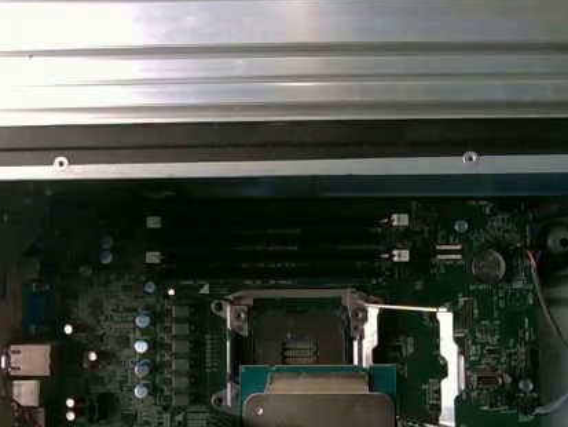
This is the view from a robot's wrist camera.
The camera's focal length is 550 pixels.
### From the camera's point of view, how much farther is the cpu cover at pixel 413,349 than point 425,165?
The cpu cover at pixel 413,349 sits 0.141 m further back.

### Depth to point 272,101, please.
I'd say 0.351 m.

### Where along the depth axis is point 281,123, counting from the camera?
Point 281,123 sits about 0.184 m away.

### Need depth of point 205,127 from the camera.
The depth is 0.184 m.

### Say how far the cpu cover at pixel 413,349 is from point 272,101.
Somewhere around 0.176 m.

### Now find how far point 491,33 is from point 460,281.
That's roughly 0.163 m.

